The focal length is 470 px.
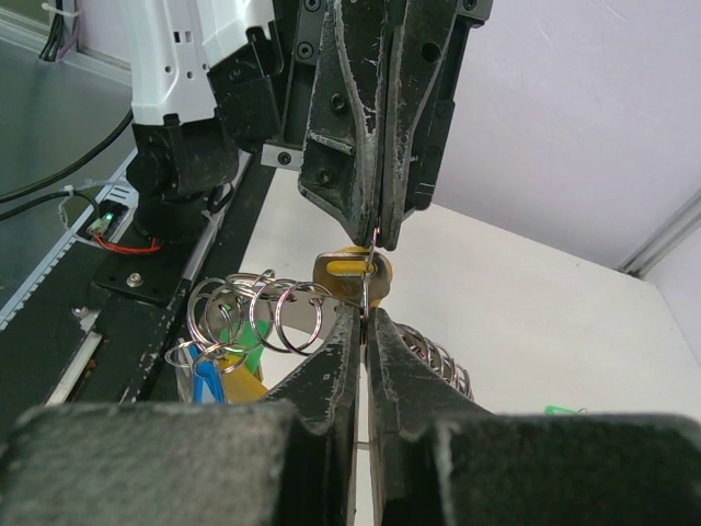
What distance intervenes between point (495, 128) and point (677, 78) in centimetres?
26.0

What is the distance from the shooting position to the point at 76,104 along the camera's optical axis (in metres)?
0.61

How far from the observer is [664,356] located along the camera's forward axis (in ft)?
2.25

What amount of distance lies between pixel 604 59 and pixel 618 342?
40.5 cm

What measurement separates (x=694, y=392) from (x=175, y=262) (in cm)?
71.8

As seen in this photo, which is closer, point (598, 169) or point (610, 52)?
point (610, 52)

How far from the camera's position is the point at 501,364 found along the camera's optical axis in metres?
0.56

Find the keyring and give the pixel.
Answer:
[263, 312]

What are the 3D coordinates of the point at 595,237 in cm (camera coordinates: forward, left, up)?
(84.9, -45.3, 4.8)

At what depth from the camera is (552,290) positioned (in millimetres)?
703

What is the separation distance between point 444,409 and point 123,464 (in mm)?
53

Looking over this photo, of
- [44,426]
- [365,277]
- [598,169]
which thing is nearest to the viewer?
[44,426]

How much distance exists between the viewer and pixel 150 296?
0.45m

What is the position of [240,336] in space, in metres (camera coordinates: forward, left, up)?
(0.165, 0.038, -0.026)

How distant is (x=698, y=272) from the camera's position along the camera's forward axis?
2.452 ft

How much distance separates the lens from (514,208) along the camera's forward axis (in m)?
0.82

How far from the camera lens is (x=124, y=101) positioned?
0.65 m

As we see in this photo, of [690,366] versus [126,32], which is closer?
[126,32]
